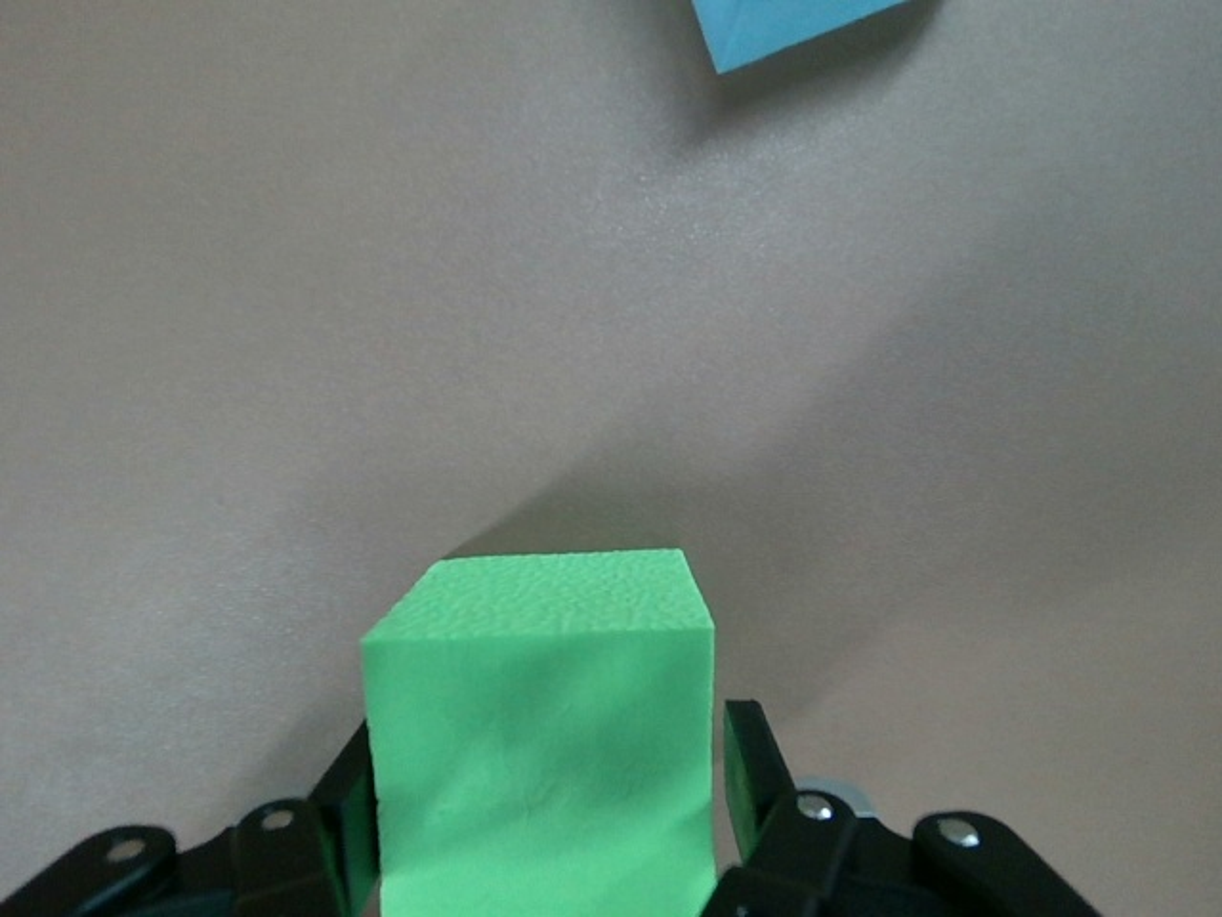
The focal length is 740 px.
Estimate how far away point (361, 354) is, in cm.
17.7
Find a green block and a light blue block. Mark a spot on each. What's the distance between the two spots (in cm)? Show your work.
Green block: at (541, 682), depth ≈ 12.5 cm
Light blue block: at (745, 29), depth ≈ 14.8 cm
Difference across the image ≈ 13.1 cm
Depth difference = 14.8 - 12.5 = 2.3 cm
Distance = √(difference across the image² + depth difference²) = √(13.1² + 2.3²) = 13.3 cm
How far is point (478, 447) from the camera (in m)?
0.18
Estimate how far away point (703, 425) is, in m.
0.18
